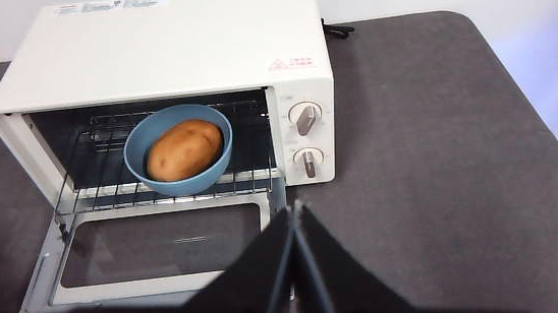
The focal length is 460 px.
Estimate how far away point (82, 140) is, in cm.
59.4
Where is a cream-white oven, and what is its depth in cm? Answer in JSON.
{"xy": [176, 40], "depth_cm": 53.1}
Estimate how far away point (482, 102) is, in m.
0.726
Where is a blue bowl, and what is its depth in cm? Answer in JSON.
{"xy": [142, 168], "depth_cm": 51.6}
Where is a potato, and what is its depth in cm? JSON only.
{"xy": [182, 149], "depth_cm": 49.7}
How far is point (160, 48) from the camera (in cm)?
52.1
